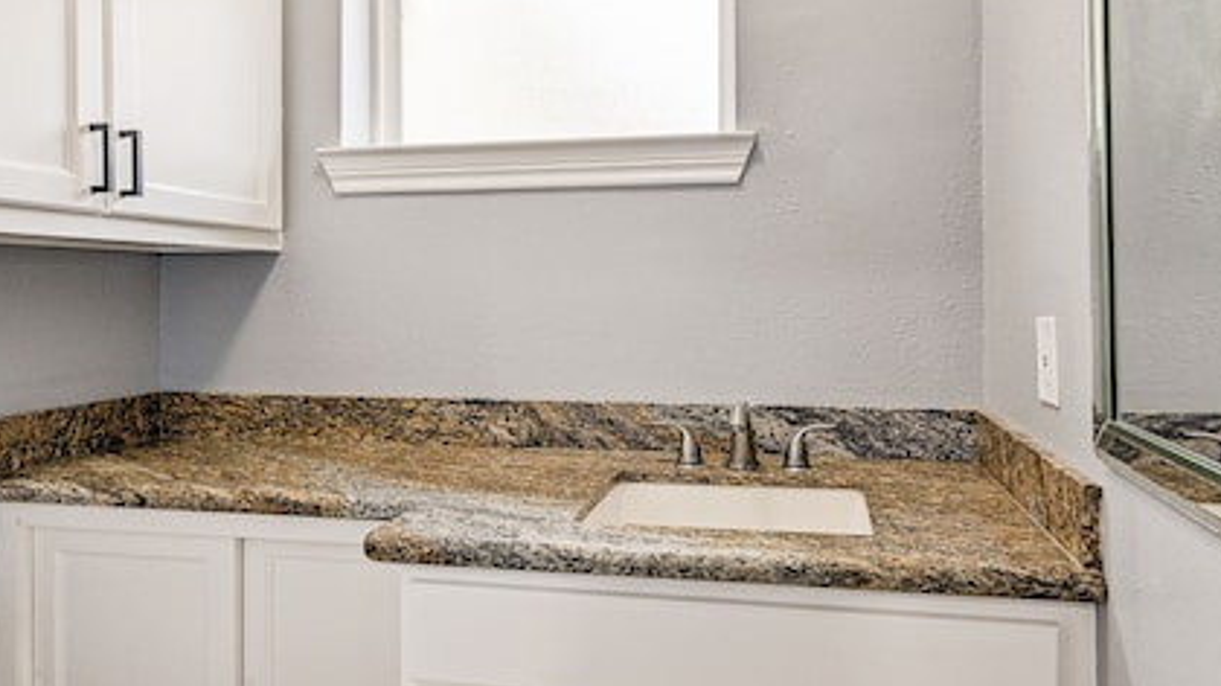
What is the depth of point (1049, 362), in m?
1.334
